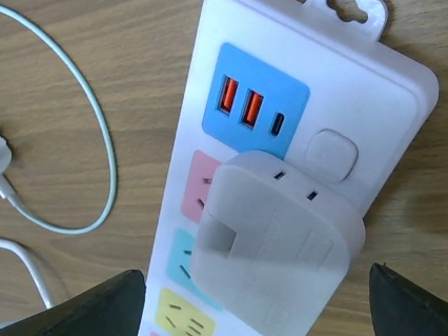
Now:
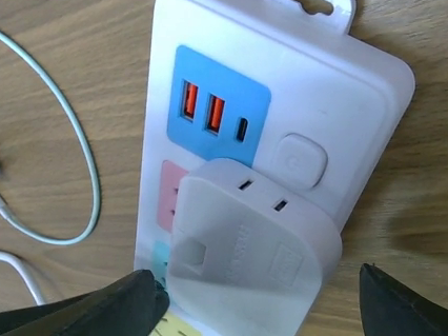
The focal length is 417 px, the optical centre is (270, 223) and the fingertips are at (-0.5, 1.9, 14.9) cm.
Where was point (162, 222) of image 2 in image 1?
[187, 211]
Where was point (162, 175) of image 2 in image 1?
[192, 165]
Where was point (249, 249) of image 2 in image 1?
[280, 235]
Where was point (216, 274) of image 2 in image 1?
[243, 260]
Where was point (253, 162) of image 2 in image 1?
[286, 155]
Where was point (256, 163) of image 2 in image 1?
[288, 156]
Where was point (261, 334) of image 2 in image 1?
[282, 317]
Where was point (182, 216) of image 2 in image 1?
[215, 204]
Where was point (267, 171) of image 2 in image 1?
[299, 164]
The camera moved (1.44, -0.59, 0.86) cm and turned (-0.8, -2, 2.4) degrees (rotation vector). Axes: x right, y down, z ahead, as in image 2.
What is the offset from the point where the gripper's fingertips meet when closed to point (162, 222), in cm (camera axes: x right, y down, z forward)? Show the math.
In image 1: (187, 211)
Lens distortion: small
Without the rotation = (187, 211) rotated by (0.8, 2, -2.4) degrees = (201, 208)
Shift in x = 201 - 162 = 39 px
Pixels from centre = 201 - 270 = -69 px
Depth = (focal length * move right - pixels from centre * move ahead) / shift = (417 * 1.44 - (-69) * 0.86) / 39 = (600.48 - (-59.34)) / 39 = 659.82 / 39 = 16.9 cm
Right of the camera = (x - centre x) * depth / focal length = (162 - 270) * 16.9 / 417 = -4.4 cm
Down from the camera = (y - centre y) * depth / focal length = (222 - 223) * 16.9 / 417 = 0.0 cm
From the fingertips = (right, down, depth) - fingertips = (-4.4, 0.0, 16.9) - (-0.5, 1.9, 14.9) = (-3.9, -1.9, 2.0) cm
Between the fingers? no
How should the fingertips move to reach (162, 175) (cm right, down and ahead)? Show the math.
In image 1: (192, 165)
Lens distortion: small
Without the rotation = (192, 165) rotated by (0.8, 2, -2.4) degrees = (204, 162)
Shift in x = 204 - 162 = 42 px
Pixels from centre = 204 - 270 = -66 px
Depth = (focal length * move right - pixels from centre * move ahead) / shift = (417 * 1.44 - (-66) * 0.86) / 42 = (600.48 - (-56.76)) / 42 = 657.24 / 42 = 15.6 cm
Right of the camera = (x - centre x) * depth / focal length = (162 - 270) * 15.6 / 417 = -4.0 cm
Down from the camera = (y - centre y) * depth / focal length = (175 - 223) * 15.6 / 417 = -1.8 cm
From the fingertips = (right, down, depth) - fingertips = (-4.0, -1.8, 15.6) - (-0.5, 1.9, 14.9) = (-3.5, -3.7, 0.7) cm
Between the fingers? no
